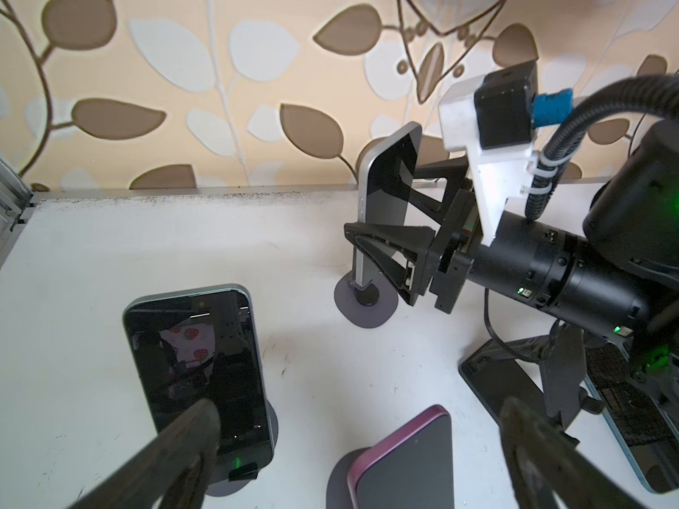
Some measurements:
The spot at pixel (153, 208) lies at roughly 0.437 m from the camera.
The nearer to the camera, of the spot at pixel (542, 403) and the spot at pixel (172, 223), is the spot at pixel (542, 403).
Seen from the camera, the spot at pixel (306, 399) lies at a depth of 0.308 m.
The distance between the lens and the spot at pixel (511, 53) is 0.394 m.
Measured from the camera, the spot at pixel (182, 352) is 0.189 m away.
